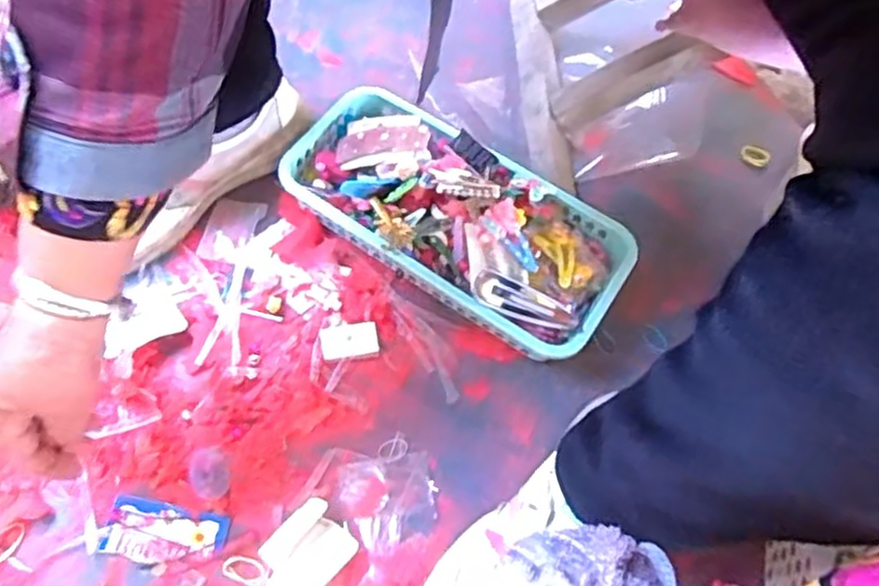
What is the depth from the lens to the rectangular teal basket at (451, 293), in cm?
57.0
